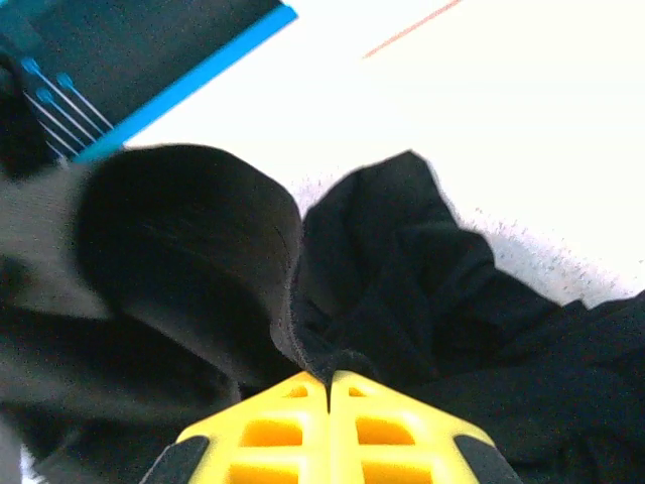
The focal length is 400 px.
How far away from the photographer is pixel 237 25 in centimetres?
66.8

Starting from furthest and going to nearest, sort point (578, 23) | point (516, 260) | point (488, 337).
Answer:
1. point (578, 23)
2. point (516, 260)
3. point (488, 337)

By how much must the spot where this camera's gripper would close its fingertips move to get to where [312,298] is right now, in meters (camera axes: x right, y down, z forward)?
(-0.011, 0.011, 0.248)

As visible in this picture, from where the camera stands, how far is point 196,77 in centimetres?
65.1

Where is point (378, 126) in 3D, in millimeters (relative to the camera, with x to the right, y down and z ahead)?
(62, -135, 447)

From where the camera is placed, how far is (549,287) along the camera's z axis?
30.2 cm

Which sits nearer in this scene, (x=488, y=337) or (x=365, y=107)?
(x=488, y=337)

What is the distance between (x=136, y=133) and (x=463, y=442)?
68.1 centimetres

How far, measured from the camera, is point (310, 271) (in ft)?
1.136

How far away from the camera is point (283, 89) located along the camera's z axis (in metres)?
0.540

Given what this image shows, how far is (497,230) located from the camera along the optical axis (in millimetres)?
339

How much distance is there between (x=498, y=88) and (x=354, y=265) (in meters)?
0.260

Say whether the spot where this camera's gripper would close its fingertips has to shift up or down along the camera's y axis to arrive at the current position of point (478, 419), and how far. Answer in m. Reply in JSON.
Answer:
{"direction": "down", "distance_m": 0.063}

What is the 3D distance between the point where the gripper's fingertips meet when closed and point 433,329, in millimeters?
184

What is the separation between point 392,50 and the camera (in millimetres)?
505

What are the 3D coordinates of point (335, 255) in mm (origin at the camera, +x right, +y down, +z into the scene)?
(10, 8, 341)

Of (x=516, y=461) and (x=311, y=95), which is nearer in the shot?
(x=516, y=461)

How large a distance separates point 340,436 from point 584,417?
0.208m

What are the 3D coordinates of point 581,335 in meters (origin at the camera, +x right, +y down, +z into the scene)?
(0.160, 0.055, 0.243)

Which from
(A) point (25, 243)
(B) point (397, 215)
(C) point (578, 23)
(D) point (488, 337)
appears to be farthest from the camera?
(C) point (578, 23)

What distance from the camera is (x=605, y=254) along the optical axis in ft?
0.987

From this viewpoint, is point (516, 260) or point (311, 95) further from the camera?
point (311, 95)

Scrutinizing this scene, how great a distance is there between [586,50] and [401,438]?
484 millimetres

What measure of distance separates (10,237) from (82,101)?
637 millimetres

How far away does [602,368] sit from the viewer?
228mm

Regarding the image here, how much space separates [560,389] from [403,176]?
220mm

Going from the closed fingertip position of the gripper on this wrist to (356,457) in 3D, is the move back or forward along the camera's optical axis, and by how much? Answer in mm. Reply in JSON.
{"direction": "back", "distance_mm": 35}
